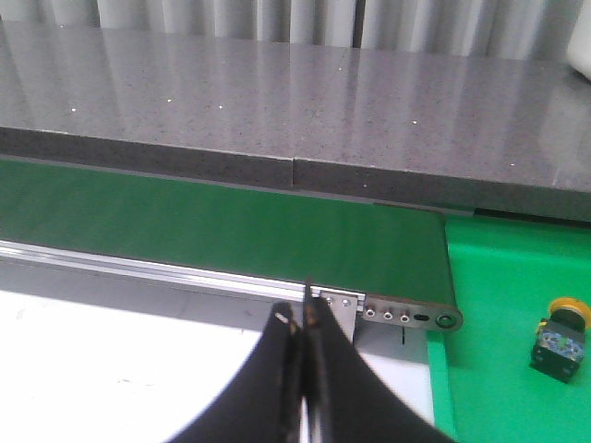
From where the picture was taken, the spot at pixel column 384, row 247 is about 18 in away.
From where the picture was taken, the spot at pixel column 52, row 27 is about 45 in away.
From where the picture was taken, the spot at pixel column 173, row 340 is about 17 in away.
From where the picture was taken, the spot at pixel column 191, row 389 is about 15 in away.
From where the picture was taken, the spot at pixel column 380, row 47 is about 42 in away.
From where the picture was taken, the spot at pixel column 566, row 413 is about 15 in away.
